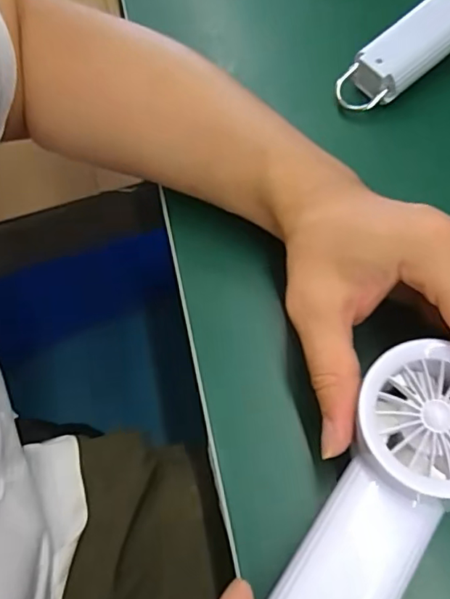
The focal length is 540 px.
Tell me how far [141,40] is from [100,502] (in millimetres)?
316

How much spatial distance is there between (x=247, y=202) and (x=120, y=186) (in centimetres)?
27.4

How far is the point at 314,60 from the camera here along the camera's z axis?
2.449 feet

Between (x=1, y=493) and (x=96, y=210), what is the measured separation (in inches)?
12.79

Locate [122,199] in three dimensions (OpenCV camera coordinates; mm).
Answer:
(-101, -106, 573)

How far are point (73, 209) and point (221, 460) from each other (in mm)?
381

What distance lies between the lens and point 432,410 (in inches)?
8.26

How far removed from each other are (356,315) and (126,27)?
23.4 centimetres

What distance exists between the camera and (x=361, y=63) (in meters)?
0.360

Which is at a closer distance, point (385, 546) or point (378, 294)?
point (385, 546)

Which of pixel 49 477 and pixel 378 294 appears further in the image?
pixel 49 477

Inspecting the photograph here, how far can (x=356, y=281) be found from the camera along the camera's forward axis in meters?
0.228

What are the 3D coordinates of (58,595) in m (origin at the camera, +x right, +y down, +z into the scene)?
(-0.105, 0.193, 0.378)

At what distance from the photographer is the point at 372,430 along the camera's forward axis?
0.691 ft

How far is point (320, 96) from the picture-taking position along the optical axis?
30.98 inches

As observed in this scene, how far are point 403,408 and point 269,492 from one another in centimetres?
9.2

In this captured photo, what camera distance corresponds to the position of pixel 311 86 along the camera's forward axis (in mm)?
783

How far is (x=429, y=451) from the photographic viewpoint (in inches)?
8.25

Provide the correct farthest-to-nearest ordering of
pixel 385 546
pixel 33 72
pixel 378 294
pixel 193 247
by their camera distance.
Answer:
pixel 33 72 → pixel 193 247 → pixel 378 294 → pixel 385 546

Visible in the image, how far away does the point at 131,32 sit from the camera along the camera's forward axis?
0.332 meters

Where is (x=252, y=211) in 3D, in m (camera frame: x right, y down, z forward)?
(0.018, -0.050, 0.299)

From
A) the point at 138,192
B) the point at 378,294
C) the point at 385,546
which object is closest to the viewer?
the point at 385,546

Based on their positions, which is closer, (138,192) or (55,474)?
(55,474)
